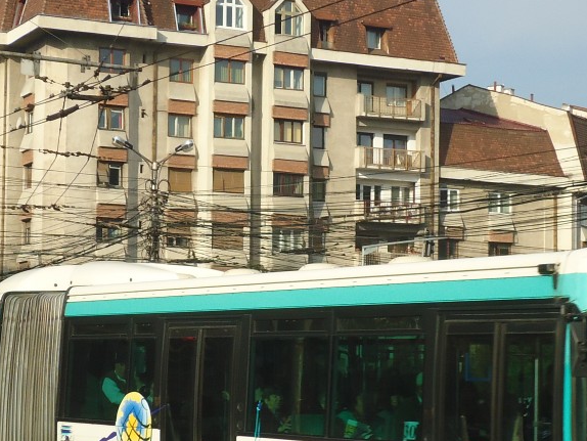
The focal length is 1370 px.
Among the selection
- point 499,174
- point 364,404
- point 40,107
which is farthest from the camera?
point 499,174

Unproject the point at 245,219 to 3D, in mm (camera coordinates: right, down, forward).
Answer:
(-2024, -42, 58135)

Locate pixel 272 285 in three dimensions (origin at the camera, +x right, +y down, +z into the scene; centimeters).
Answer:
(-20, 64, 1334)

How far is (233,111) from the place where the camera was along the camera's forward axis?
2297 inches

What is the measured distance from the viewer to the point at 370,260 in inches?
2431

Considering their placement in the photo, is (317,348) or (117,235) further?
(117,235)

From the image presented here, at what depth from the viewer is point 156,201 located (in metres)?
35.6

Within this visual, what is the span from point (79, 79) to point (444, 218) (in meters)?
18.2

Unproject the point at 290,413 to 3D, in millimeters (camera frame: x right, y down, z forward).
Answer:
(-23, 1819, 12805)

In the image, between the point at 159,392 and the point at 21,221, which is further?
the point at 21,221

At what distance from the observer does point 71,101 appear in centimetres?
5171

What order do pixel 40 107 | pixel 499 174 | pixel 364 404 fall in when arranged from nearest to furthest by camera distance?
pixel 364 404
pixel 40 107
pixel 499 174

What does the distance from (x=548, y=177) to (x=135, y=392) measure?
168ft

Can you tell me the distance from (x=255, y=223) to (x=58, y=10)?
38.7ft

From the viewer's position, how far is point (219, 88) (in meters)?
58.3

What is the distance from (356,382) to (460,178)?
53459 mm

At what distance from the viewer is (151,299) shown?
15.1m

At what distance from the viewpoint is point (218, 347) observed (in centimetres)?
1390

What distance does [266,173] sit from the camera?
59.3 metres

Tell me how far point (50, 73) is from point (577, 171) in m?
25.5

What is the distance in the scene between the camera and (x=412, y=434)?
11251 mm

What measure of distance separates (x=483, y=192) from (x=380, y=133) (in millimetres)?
5948
